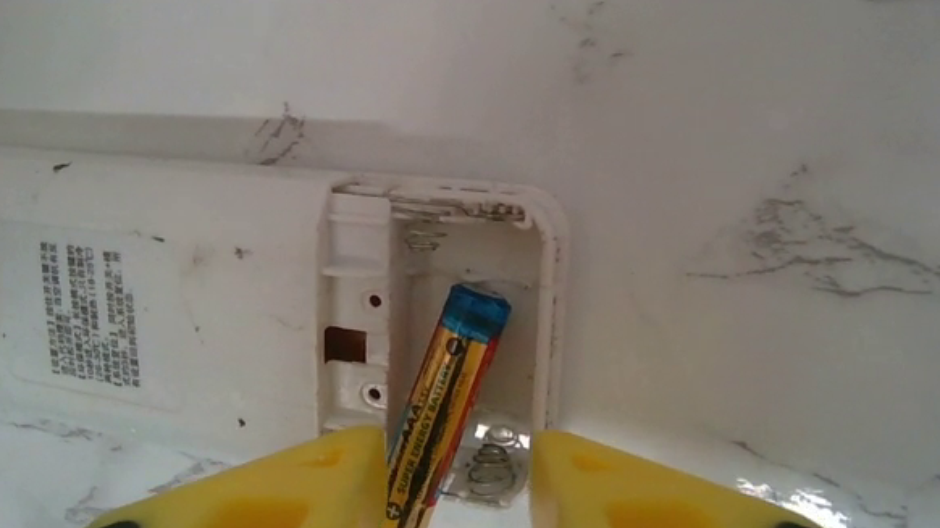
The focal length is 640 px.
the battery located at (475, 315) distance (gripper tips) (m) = 0.022
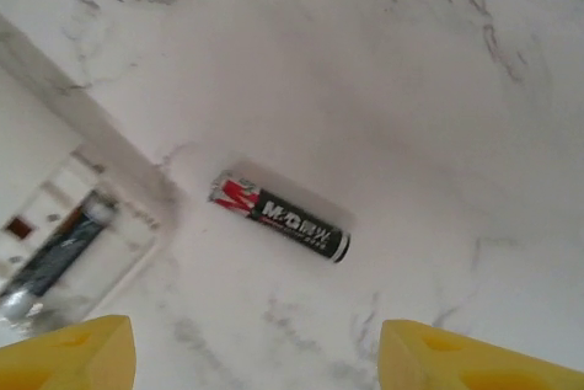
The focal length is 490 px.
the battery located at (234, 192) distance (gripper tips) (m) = 0.054
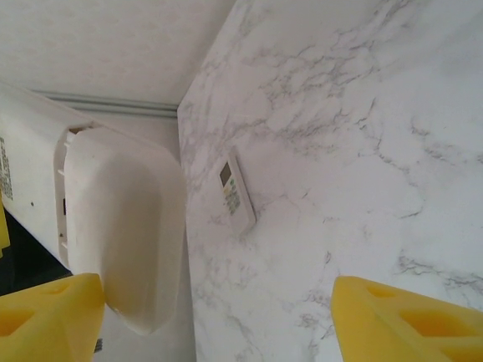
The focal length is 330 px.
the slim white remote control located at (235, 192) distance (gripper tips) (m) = 0.404
